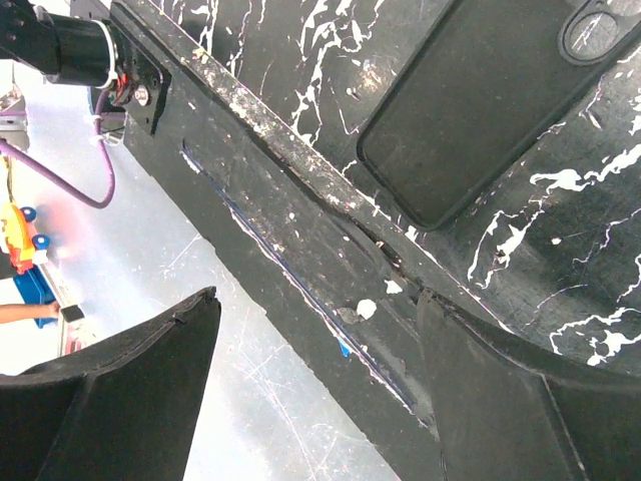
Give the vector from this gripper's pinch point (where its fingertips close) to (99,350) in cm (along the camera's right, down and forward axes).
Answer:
(-4.8, 0.4, -6.3)

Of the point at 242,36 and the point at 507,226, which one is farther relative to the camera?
the point at 242,36

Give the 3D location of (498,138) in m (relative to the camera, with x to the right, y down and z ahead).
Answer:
(0.089, -0.053, 0.196)

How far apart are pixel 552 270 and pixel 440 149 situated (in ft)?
0.277

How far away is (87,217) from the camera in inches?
22.35

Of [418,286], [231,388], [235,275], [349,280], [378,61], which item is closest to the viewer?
[378,61]

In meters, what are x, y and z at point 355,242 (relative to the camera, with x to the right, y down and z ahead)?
(0.024, -0.002, 0.276)

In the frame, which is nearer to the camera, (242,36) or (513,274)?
(513,274)

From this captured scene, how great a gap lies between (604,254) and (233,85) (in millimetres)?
284

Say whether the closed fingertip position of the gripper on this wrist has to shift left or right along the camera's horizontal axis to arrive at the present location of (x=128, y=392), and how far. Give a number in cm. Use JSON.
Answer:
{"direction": "left", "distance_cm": 3.8}

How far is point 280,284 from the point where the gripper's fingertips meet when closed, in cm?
18.1

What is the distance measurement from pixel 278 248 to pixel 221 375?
18.4 cm

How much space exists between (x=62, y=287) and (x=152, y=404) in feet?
2.523

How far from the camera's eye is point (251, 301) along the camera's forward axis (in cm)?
35.8

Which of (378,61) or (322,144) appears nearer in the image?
(378,61)

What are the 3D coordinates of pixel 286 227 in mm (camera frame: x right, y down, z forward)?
(-27, -13, 313)

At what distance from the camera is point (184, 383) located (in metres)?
0.111

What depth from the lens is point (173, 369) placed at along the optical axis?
10.3 centimetres

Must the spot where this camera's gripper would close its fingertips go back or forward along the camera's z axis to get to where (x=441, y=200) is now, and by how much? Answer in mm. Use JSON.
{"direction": "forward", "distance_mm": 73}

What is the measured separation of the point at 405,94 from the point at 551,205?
9.8cm

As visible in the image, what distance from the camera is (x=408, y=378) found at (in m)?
0.269

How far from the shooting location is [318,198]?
293 mm

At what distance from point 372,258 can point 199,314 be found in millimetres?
164

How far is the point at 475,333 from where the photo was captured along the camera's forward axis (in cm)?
9.9

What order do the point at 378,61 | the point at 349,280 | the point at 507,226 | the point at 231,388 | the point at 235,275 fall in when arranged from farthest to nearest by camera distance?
the point at 231,388 → the point at 235,275 → the point at 349,280 → the point at 378,61 → the point at 507,226

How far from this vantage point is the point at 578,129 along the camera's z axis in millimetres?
176

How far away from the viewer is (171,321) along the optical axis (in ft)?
0.350
